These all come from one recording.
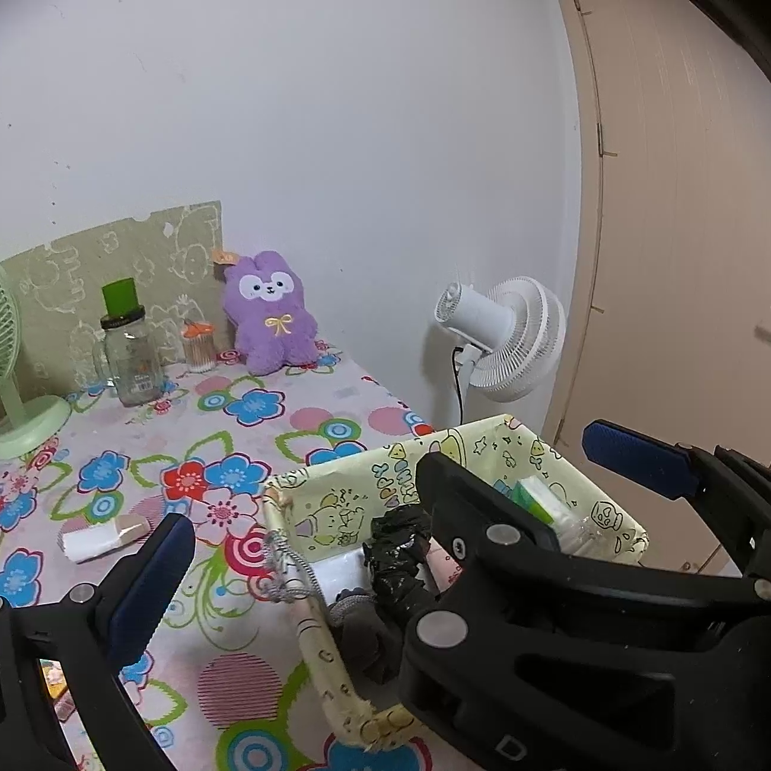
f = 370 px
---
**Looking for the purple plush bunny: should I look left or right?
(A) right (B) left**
(B)

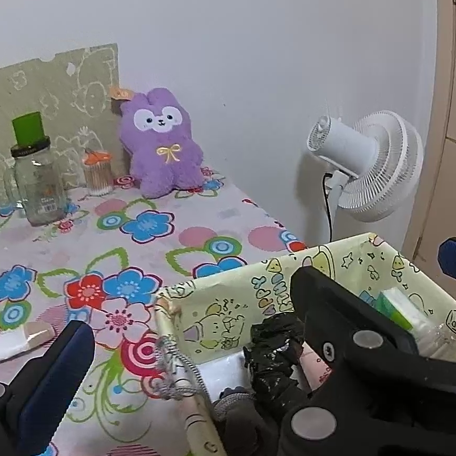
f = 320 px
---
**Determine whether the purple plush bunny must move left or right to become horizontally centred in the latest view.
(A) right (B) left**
(A)

